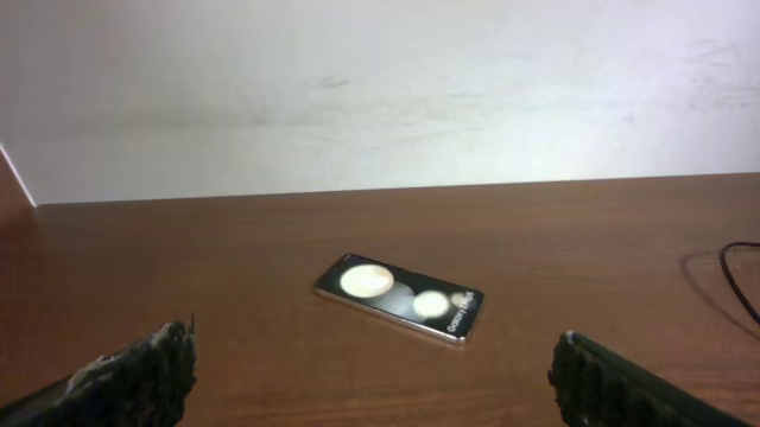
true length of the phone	16.4 cm
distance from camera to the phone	37.4 cm
